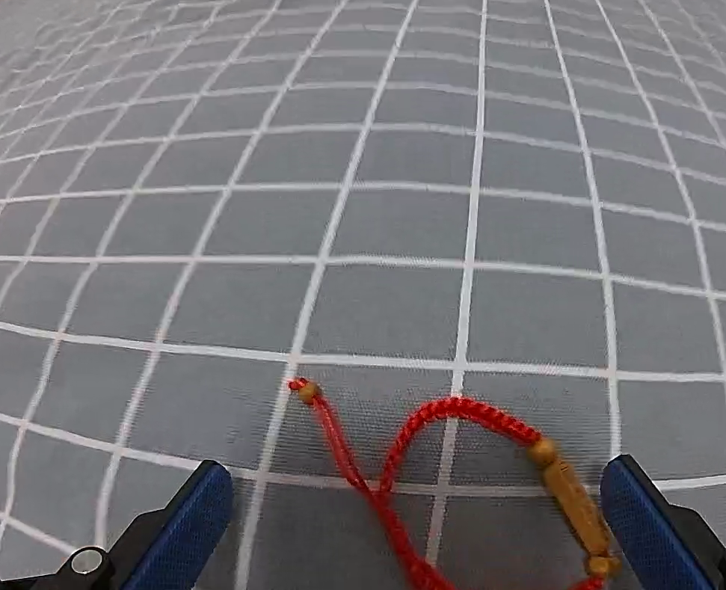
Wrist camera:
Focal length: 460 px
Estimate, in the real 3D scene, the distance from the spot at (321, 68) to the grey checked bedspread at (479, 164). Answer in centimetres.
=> 11 cm
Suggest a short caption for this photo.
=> A gripper closes in on a beaded red bracelet lying on checked cloth.
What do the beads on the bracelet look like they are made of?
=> Probably wood
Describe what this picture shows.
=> A red braided cord bracelet with light brown beads lies on grey fabric crossed by white lines. The fabric stretches back to fill the rest of the view. Two blue and black gripper fingers reach in from the bottom corners.
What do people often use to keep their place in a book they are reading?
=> A bookmark
